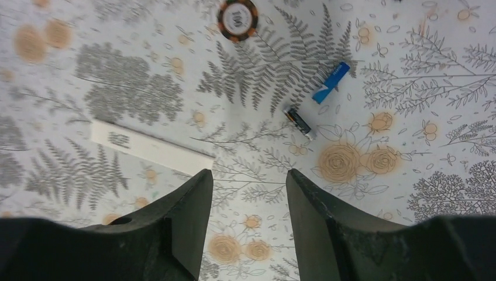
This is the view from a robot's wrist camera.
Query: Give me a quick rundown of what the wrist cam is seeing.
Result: The camera looks down on a light surface printed with fern leaves and tan flowers. A few small items are spread out on it: a long white strip, a blue piece, a small dark piece with a light end, and a dark ring-shaped item near the top. Two black gripper fingers come in from the bottom edge.
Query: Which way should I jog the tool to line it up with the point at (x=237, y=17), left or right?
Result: left
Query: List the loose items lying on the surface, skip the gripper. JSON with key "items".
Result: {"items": ["long white strip", "small blue piece", "small dark piece with a light end", "dark ring-shaped item"]}
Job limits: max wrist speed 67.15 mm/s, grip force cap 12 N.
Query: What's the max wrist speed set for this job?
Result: 67.15 mm/s
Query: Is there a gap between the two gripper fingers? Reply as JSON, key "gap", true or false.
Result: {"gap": true}
